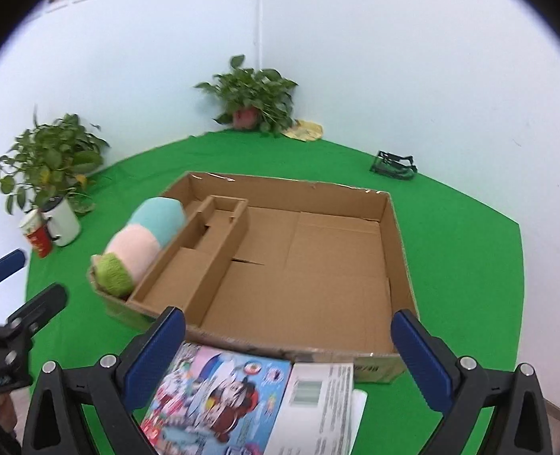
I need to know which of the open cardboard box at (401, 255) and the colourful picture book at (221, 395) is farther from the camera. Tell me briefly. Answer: The open cardboard box.
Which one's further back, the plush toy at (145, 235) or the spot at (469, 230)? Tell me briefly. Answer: Looks like the spot at (469, 230).
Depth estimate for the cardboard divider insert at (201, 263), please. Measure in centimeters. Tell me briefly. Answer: 32.8 cm, roughly.
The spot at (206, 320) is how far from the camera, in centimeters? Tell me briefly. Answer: It's roughly 30.2 cm from the lens.
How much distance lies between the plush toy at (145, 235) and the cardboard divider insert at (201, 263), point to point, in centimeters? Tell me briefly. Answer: ~8.8 cm
